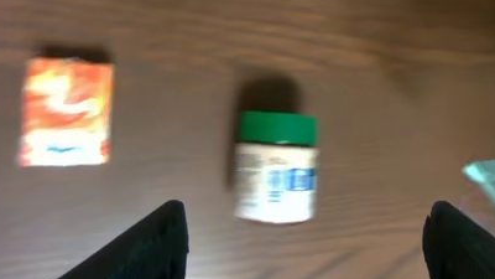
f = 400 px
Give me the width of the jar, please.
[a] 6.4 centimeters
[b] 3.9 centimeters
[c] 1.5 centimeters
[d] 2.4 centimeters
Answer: a
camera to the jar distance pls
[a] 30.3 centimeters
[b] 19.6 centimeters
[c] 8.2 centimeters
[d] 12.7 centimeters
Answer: a
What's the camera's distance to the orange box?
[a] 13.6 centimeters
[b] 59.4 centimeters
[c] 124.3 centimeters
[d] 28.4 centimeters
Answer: d
